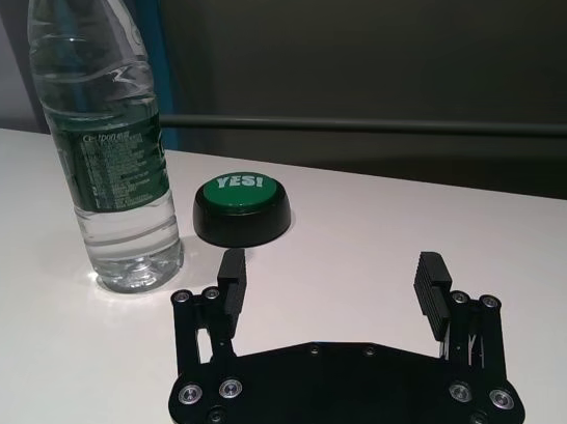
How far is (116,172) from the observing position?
0.248m

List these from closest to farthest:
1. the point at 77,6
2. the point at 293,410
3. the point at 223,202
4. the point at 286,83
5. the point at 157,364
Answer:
the point at 293,410, the point at 77,6, the point at 157,364, the point at 223,202, the point at 286,83

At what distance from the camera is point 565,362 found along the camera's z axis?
0.230 m

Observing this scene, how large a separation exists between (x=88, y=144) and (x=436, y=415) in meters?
0.221

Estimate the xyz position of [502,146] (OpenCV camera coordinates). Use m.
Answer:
(0.473, -0.142, 0.859)

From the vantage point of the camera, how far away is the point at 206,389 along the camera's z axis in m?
0.105

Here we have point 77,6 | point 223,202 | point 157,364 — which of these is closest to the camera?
point 77,6

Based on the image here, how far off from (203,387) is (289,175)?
35.8 cm

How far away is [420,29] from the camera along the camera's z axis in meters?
0.782

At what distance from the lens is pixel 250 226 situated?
332 mm

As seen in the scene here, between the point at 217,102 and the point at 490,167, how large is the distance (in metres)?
0.639

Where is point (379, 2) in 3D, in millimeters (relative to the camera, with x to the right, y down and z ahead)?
(185, -404, 774)

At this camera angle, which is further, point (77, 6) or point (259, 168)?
point (259, 168)

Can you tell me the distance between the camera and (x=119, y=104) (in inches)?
9.27

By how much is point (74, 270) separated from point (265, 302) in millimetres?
155

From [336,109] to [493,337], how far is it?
2.708 feet

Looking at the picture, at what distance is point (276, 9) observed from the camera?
0.823 meters

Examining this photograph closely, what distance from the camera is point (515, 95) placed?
801mm

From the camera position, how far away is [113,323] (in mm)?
272

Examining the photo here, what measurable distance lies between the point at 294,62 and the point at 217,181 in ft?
1.961

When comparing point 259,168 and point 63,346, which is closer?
point 63,346

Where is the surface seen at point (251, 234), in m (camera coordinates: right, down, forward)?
(-0.025, 0.019, 0.335)
